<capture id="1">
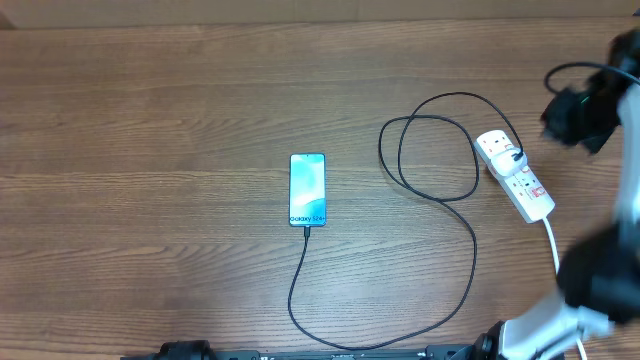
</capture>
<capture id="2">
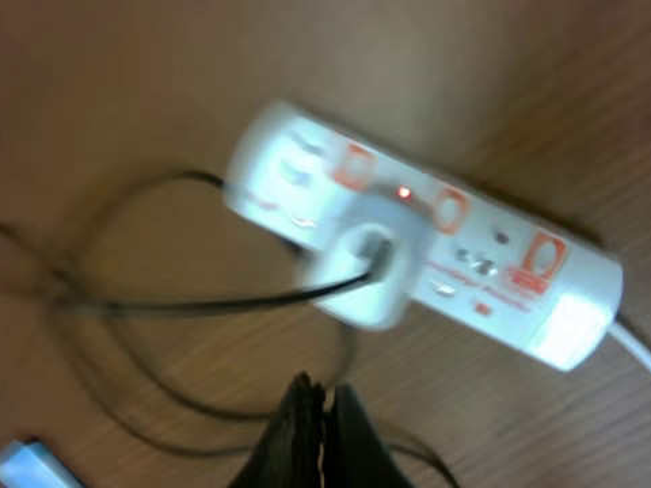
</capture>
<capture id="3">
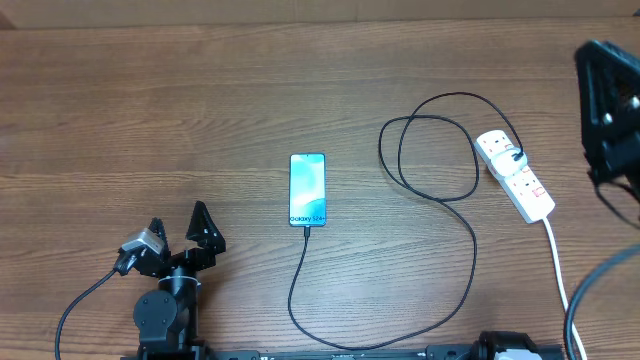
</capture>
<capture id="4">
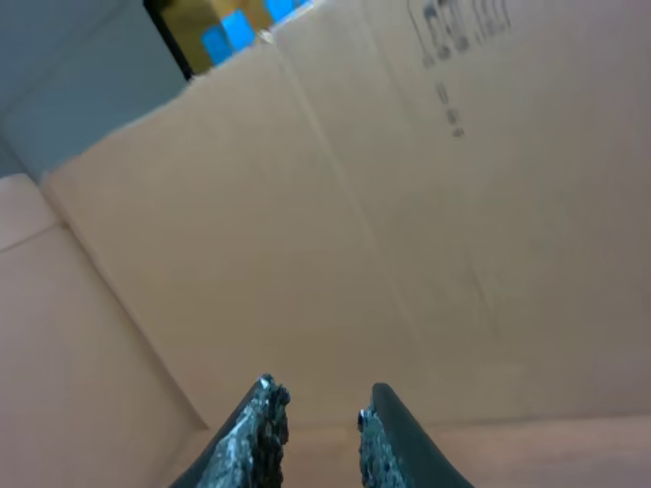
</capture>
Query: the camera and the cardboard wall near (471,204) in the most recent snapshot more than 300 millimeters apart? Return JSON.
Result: {"value": true}
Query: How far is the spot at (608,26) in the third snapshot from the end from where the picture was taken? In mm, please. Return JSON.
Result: {"value_mm": 206}
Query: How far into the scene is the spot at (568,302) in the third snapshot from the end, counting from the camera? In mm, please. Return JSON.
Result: {"value_mm": 225}
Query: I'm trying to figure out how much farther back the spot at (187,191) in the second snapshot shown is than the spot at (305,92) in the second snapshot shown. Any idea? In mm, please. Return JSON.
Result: {"value_mm": 39}
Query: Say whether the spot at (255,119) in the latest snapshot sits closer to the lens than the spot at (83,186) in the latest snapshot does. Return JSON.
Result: {"value": true}
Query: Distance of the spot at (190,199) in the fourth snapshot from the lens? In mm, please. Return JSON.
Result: {"value_mm": 846}
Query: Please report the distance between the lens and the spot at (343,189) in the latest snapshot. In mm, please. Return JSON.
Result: {"value_mm": 702}
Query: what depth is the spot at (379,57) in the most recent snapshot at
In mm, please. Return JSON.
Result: {"value_mm": 590}
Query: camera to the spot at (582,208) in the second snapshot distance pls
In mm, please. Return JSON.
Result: {"value_mm": 234}
